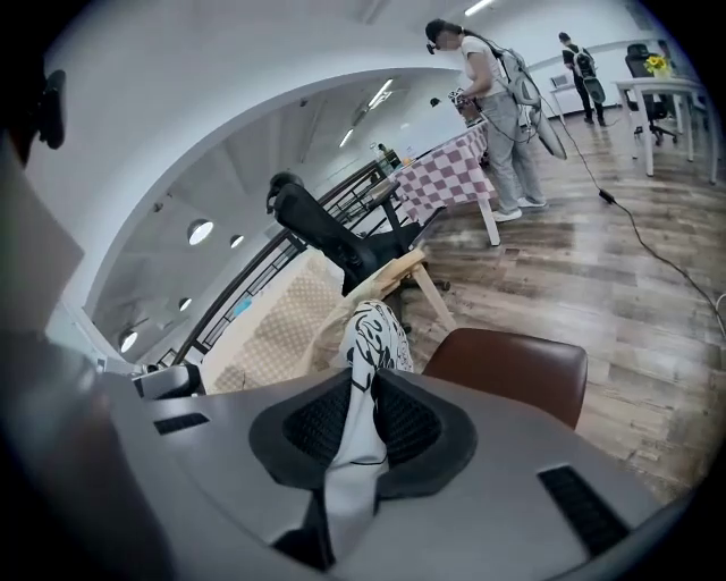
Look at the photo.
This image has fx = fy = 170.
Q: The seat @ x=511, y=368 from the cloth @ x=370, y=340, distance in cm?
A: 36.6 cm
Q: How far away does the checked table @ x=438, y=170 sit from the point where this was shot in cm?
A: 91.8 cm
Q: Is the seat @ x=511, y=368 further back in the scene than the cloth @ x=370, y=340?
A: yes
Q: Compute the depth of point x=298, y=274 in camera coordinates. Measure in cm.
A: 56.2 cm
